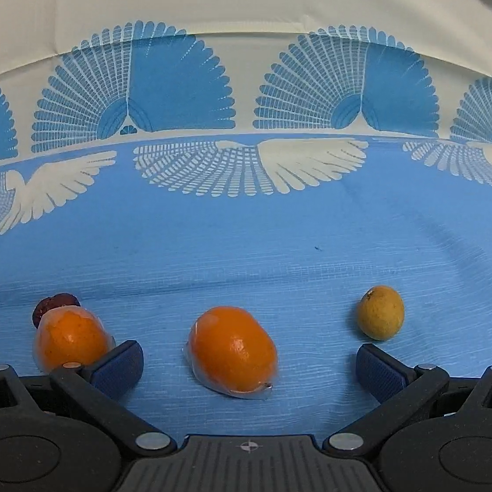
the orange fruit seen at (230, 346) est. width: 4 cm
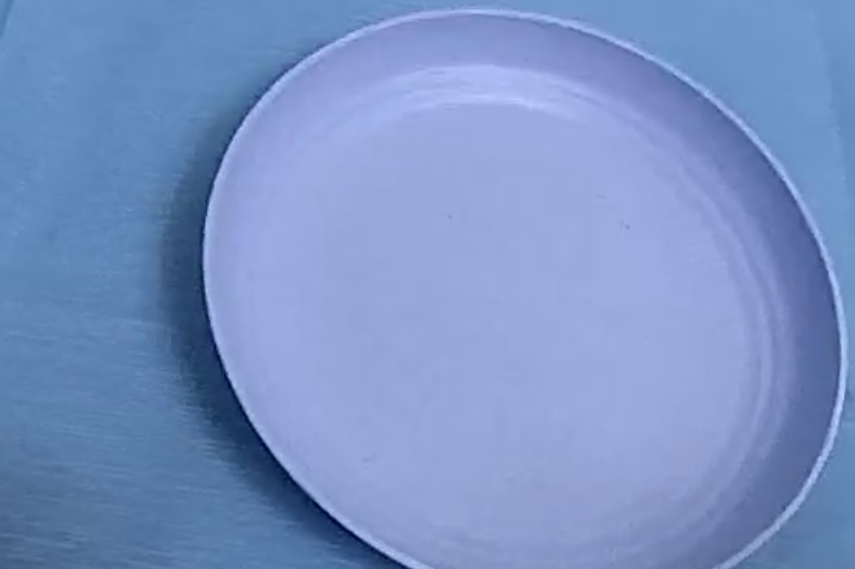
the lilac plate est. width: 20 cm
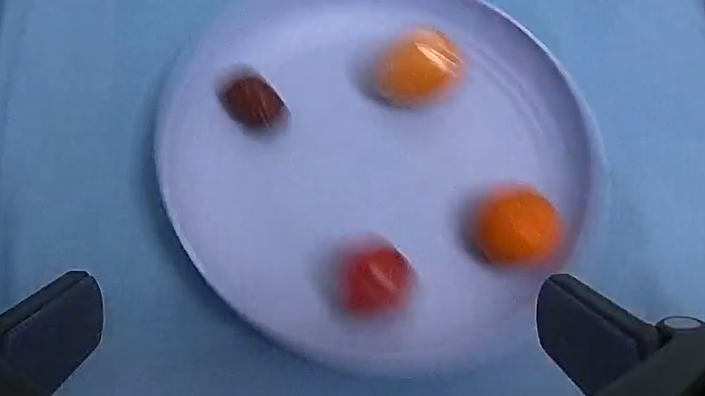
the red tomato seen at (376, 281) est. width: 3 cm
